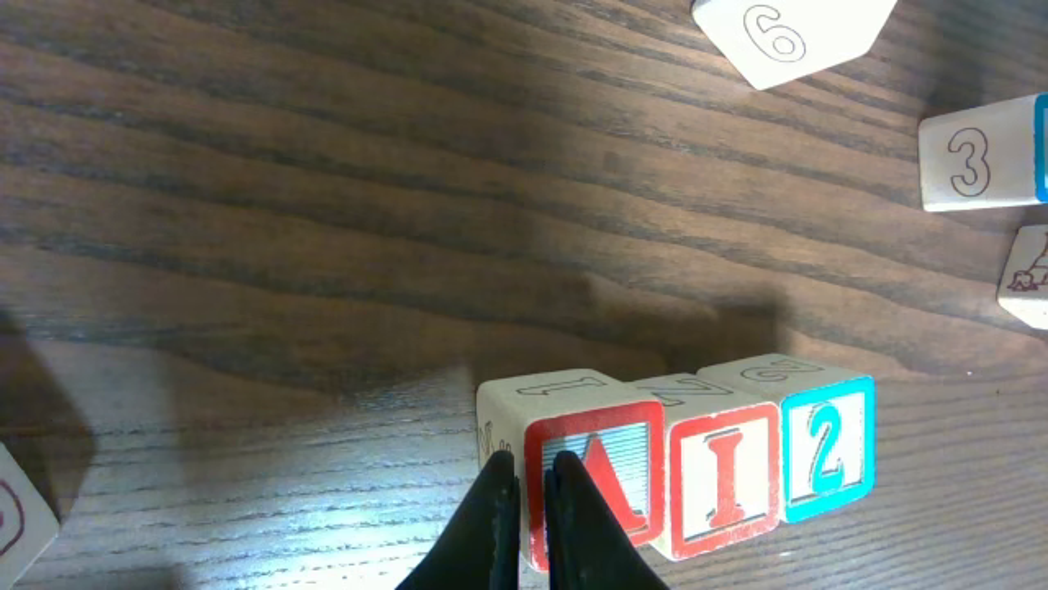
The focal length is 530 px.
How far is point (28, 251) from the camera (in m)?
0.088
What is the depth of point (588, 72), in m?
0.124
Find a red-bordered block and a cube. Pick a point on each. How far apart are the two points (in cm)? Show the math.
Red-bordered block: at (722, 443), depth: about 10.9 cm
Cube: at (824, 394), depth: about 11.9 cm
Offset across the image: about 2.8 cm
Depth offset = 11.9 - 10.9 = 1.0 cm
Distance = sqrt(offset across the image^2 + depth offset^2) = sqrt(2.8^2 + 1.0^2) = 3.0 cm
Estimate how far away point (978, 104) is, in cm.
17.8
